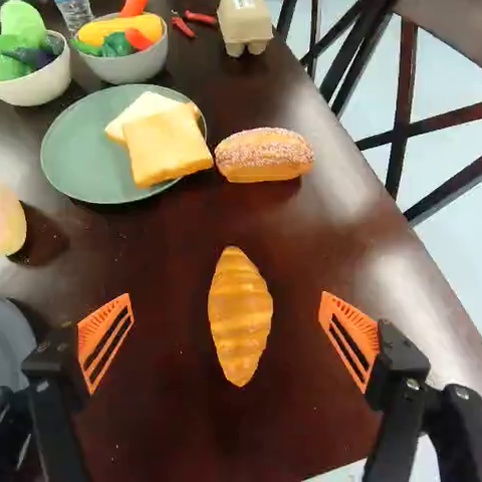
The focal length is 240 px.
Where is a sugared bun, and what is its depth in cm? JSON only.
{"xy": [263, 156], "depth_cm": 30.5}
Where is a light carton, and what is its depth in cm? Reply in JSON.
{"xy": [245, 21], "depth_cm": 44.2}
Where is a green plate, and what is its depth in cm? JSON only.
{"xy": [75, 156], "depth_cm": 36.4}
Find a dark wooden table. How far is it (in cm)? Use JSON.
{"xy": [151, 426], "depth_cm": 22.6}
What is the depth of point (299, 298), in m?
0.277
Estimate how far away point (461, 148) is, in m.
1.294
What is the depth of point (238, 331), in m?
0.225
